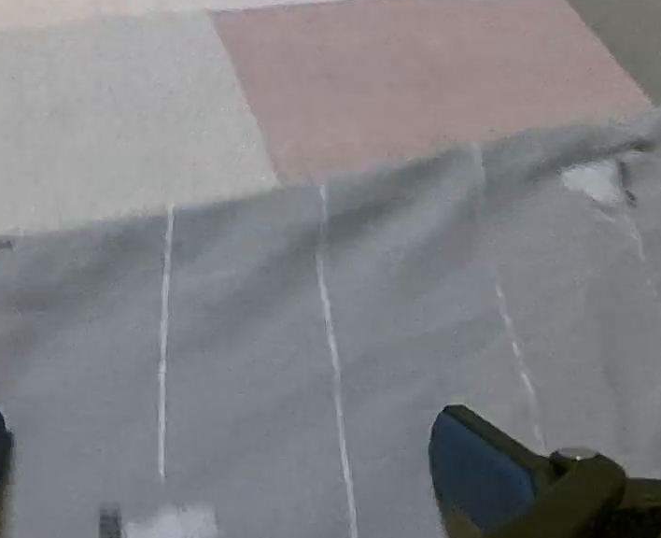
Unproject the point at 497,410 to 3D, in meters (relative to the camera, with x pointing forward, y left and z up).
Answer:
(0.169, -0.042, -0.035)

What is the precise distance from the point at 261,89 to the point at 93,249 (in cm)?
9.0

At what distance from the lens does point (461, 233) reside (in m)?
0.20

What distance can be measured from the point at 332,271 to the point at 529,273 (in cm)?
5.8

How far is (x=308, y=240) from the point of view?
0.608ft

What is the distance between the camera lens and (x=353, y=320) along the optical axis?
0.18 meters

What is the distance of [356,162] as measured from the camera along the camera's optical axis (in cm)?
21.6

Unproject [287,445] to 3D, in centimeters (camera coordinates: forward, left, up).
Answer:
(15.4, 0.9, -4.0)

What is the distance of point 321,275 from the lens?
0.18 m

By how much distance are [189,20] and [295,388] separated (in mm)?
154

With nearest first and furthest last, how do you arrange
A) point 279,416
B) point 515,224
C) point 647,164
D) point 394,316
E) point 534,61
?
point 279,416 < point 394,316 < point 515,224 < point 647,164 < point 534,61

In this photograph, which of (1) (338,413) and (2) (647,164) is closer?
(1) (338,413)

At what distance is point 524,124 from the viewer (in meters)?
0.24

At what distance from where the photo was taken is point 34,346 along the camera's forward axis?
0.15 metres

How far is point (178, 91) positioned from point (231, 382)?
10.8 centimetres

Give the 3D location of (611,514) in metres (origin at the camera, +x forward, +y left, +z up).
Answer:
(0.091, -0.042, -0.035)

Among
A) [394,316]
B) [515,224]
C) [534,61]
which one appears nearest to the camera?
[394,316]

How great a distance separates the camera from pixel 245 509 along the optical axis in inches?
5.64

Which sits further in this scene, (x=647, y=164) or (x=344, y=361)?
(x=647, y=164)

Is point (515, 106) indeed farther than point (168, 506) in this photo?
Yes

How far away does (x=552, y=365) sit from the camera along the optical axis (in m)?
0.18

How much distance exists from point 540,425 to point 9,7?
234 mm

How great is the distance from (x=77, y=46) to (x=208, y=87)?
5.2 cm
